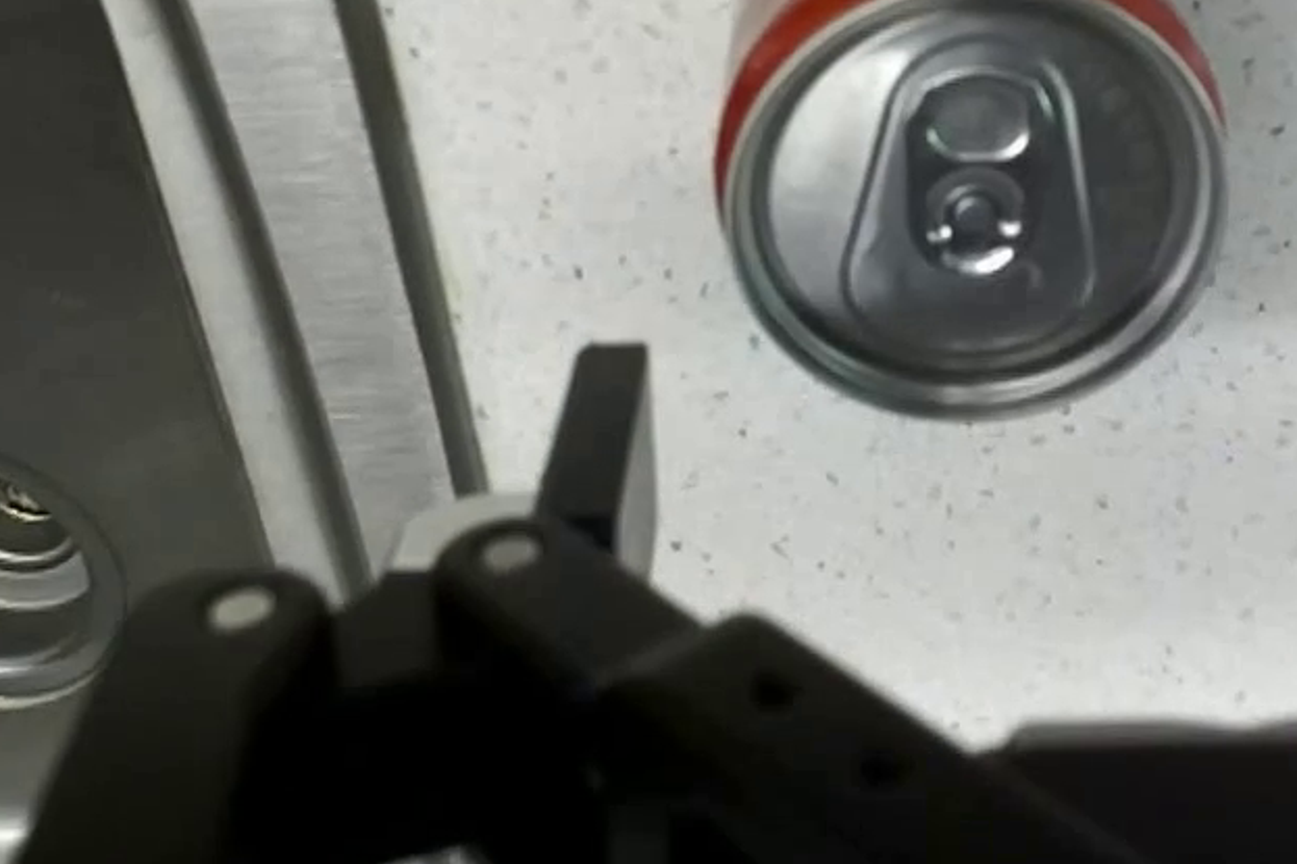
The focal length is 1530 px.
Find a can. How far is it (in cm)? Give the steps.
Location: (969, 140)
Endpoints: (729, 84), (1214, 84)
Apparent span = 1214 − 729 = 485 px
Actual span ≈ 5.1 cm
Distance = focal length × actual span / apparent span = 1530 × 5.1 / 485 = 16.1 cm
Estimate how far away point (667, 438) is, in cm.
32.9
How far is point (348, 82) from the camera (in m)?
0.276
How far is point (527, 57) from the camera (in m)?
0.283
